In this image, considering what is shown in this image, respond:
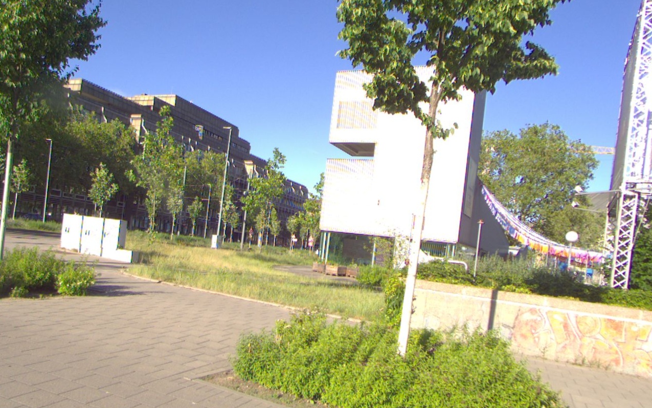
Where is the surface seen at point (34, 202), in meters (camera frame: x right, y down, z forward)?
(-44.16, -0.30, 72.39)

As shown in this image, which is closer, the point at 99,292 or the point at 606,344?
the point at 606,344

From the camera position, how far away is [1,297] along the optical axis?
726cm

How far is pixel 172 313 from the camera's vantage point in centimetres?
770

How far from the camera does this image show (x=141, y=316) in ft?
23.4

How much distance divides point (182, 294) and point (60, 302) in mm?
2885

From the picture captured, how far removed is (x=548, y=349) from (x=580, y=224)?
231 feet

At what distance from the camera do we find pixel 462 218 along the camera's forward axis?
3286 centimetres

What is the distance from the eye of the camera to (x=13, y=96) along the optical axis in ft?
27.5

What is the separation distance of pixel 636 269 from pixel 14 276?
15.5 m

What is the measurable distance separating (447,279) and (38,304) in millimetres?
6930

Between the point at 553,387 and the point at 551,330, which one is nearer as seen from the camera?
the point at 553,387

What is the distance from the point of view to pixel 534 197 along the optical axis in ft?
224

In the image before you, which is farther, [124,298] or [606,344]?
[124,298]

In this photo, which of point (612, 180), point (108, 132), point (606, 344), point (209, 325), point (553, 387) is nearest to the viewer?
point (553, 387)

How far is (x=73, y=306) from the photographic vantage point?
7.23 metres

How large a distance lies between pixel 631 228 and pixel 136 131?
7523cm

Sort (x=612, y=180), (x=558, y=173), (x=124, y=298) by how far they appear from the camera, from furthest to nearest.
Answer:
(x=558, y=173)
(x=612, y=180)
(x=124, y=298)

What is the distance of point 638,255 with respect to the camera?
15.2 m

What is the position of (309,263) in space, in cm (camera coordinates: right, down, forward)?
(-136, 434, 3789)

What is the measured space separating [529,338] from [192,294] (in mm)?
6345

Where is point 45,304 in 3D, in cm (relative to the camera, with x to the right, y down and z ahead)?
(-425, 146, 716)

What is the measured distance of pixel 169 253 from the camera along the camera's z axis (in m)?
23.9
